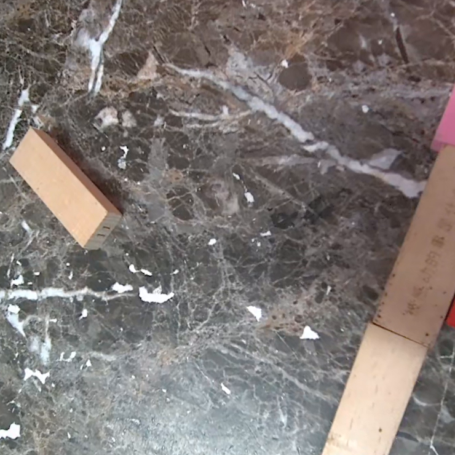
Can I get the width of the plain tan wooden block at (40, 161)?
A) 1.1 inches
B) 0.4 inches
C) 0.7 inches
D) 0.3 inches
A) 1.1 inches

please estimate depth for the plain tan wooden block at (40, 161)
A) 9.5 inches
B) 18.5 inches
A) 9.5 inches

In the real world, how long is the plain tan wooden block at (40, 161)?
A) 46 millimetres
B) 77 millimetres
B) 77 millimetres

